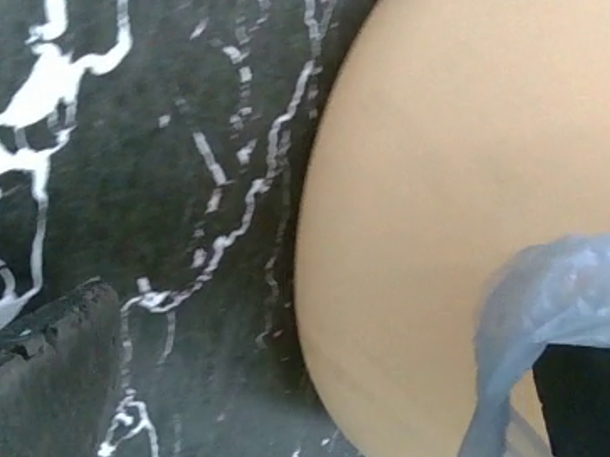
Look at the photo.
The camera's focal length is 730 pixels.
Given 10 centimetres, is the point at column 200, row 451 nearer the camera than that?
no

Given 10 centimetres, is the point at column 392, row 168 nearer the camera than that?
no

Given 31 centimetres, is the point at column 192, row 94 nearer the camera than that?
yes

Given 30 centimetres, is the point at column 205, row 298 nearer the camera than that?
yes

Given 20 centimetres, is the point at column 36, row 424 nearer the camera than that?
yes

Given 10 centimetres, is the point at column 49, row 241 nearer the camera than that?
no

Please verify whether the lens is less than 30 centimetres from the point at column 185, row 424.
yes

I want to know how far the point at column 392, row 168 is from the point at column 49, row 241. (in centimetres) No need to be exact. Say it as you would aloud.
eight centimetres

